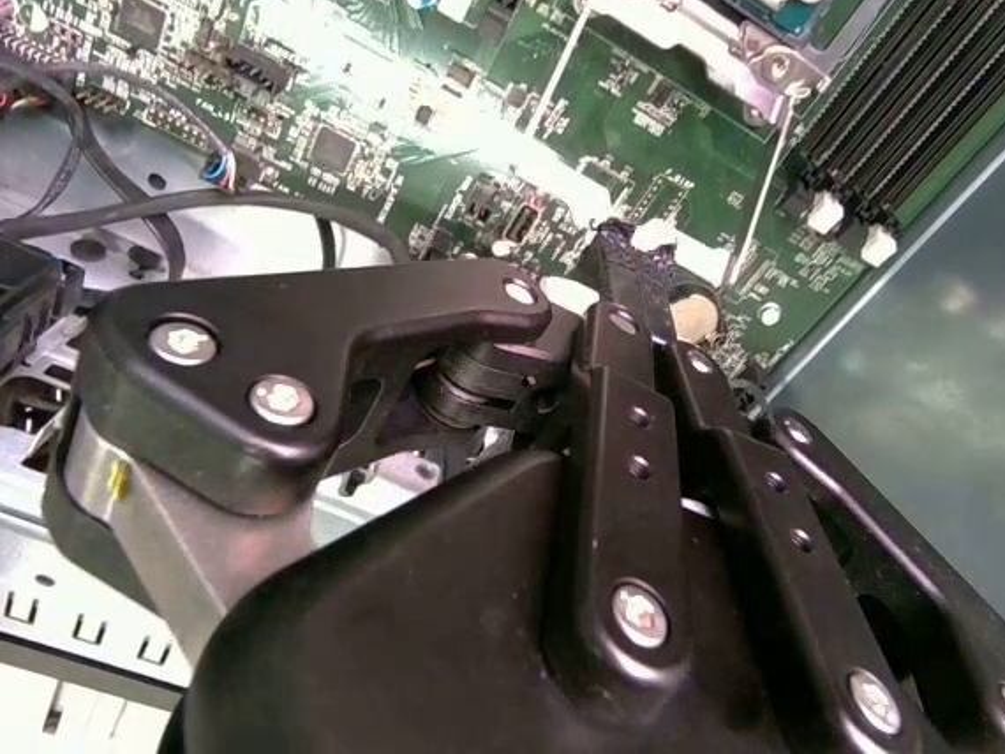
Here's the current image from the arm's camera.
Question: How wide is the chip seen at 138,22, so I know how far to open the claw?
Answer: Probably around 12 mm.

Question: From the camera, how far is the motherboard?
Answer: The camera is 188 mm from the motherboard.

